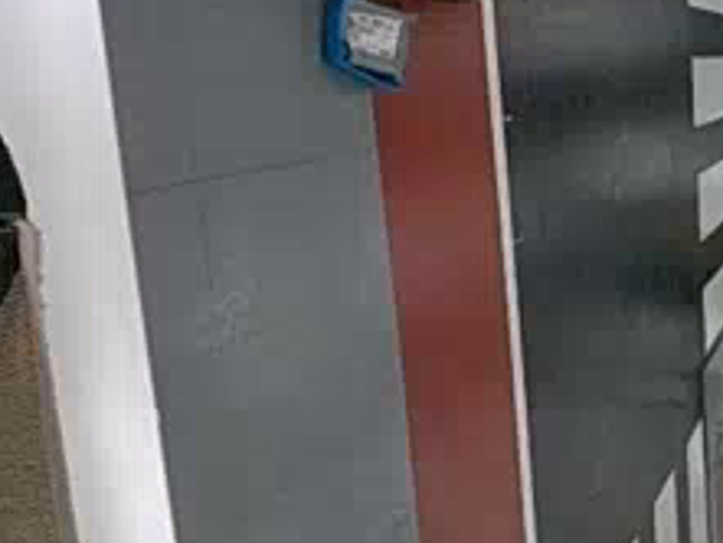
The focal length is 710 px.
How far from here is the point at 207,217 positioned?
1629 millimetres

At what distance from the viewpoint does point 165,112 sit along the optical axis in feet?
4.95

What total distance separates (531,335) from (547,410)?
418 mm

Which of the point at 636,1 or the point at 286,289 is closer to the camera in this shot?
the point at 286,289

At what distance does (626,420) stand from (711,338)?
98.83 inches

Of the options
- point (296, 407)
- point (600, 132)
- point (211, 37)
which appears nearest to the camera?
point (211, 37)

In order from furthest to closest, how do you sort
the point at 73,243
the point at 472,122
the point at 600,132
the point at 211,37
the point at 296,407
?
1. the point at 600,132
2. the point at 472,122
3. the point at 296,407
4. the point at 211,37
5. the point at 73,243

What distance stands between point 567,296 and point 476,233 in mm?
1039

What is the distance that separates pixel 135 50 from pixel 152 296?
52.9 centimetres

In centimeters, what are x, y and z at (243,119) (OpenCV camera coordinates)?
(-29.5, -37.7, 171.5)

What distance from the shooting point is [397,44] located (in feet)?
6.67

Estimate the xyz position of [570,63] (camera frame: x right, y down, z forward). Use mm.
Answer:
(1029, -1045, 3651)

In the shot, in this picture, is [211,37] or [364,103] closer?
[211,37]

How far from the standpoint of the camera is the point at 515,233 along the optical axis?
122.42 inches

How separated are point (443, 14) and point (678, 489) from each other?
4.35 m

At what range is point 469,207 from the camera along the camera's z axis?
9.056 feet

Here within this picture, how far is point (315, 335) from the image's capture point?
1.99 m

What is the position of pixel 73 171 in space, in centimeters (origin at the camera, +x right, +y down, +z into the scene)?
(-19.8, -6.8, 46.1)

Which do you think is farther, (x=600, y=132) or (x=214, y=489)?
(x=600, y=132)

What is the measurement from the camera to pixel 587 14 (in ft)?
12.65

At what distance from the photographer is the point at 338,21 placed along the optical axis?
193.1 cm

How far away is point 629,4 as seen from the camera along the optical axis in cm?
449.0

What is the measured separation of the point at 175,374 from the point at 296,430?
473 mm
